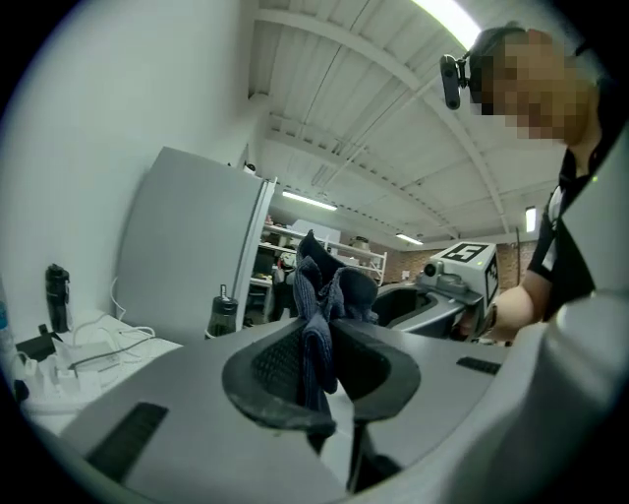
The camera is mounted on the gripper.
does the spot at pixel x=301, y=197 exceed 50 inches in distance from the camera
yep

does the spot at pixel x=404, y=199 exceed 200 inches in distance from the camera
nope

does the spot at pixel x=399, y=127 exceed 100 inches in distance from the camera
nope

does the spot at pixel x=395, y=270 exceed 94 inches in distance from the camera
yep

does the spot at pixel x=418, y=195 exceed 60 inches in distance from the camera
yep

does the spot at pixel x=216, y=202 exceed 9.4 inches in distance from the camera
yep

